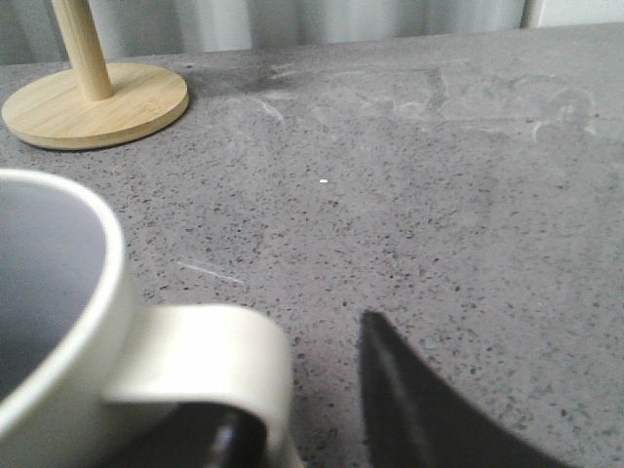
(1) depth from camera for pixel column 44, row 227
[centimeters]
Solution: approximately 10.5 centimetres
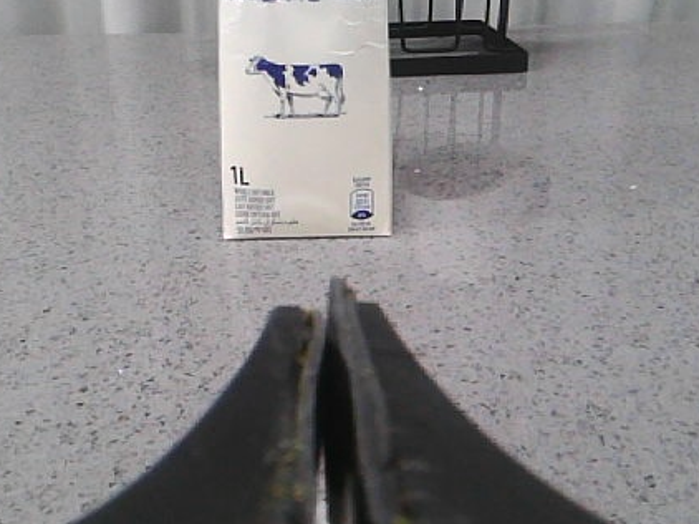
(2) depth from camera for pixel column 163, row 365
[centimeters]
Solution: approximately 27.7 centimetres
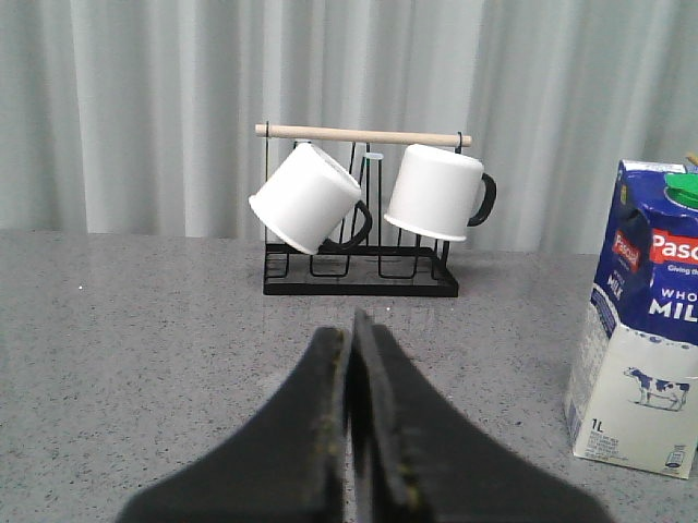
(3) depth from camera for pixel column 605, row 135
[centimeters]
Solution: approximately 76.7 centimetres
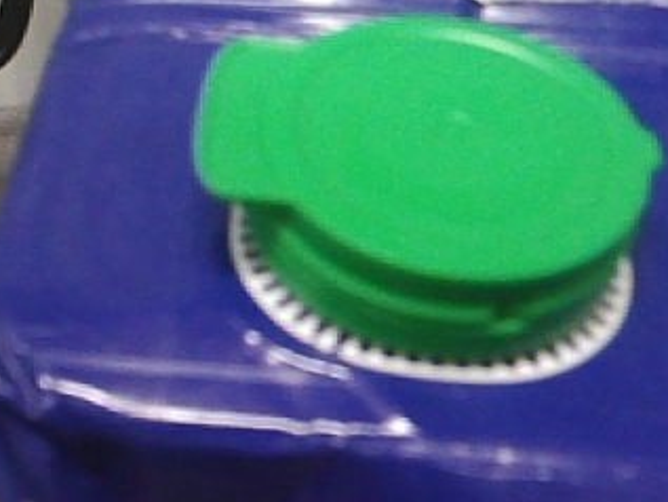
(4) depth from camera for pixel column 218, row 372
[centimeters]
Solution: approximately 7.1 centimetres
